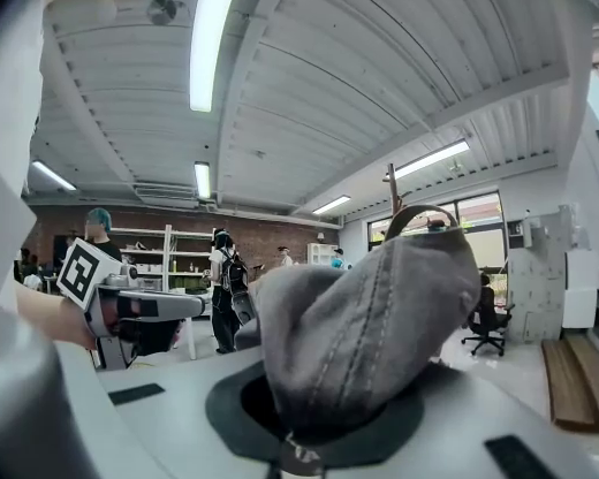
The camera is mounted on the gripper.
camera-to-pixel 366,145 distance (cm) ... 230
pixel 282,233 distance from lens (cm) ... 522
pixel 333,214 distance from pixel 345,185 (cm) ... 203
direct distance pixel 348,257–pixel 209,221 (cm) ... 430
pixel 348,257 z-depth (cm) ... 552
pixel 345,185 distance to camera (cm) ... 367
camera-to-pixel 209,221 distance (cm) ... 444
